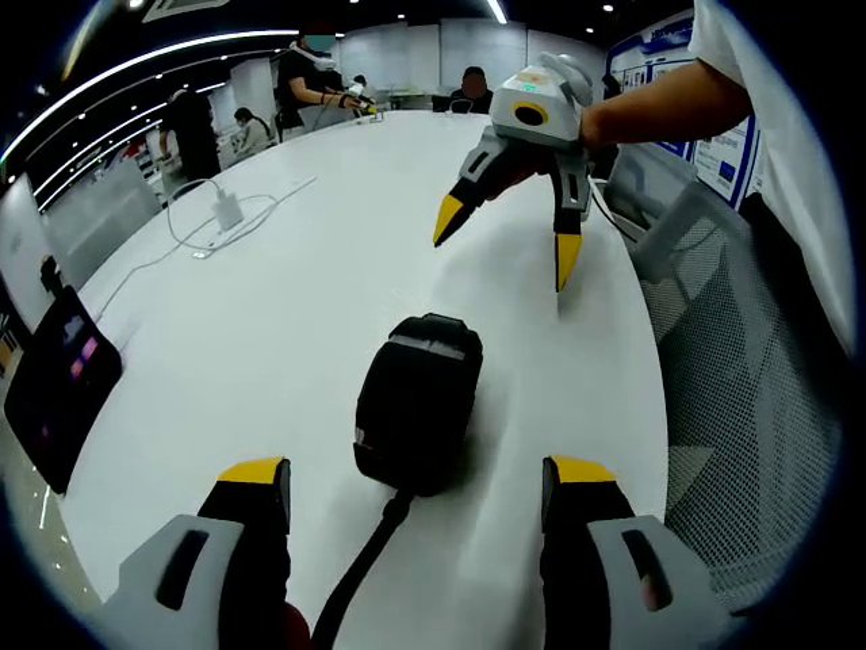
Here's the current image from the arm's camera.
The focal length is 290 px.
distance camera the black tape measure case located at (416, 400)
Depth: 10.3 centimeters.

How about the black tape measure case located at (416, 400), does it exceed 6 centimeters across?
no

